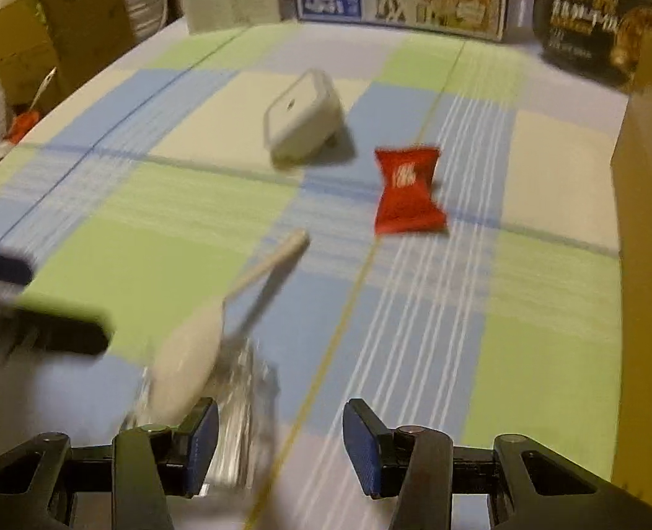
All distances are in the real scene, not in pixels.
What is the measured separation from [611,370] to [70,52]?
1298 mm

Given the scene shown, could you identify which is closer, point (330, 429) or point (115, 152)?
point (330, 429)

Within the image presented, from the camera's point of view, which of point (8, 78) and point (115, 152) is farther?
point (8, 78)

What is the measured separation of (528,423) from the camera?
202 millimetres

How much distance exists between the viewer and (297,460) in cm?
19.5

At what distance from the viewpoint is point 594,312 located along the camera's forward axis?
0.802 ft

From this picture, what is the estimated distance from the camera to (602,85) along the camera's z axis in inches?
17.69

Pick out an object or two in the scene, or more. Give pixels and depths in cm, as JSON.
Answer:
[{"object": "wrapper", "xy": [241, 427], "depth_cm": 17.9}]

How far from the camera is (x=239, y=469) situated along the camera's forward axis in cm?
17.9

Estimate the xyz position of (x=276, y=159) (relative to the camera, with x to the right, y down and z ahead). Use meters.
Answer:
(-0.037, -0.083, 0.356)

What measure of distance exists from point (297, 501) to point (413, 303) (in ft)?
0.412

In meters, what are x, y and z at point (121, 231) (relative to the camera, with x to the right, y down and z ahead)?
(-0.146, -0.026, 0.310)

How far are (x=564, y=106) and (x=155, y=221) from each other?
40.2 centimetres

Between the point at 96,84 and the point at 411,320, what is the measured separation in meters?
0.489

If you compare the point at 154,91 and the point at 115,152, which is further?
the point at 154,91

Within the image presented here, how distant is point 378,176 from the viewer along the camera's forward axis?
0.335 metres

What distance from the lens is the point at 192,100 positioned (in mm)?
438

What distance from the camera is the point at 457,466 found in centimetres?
8.6
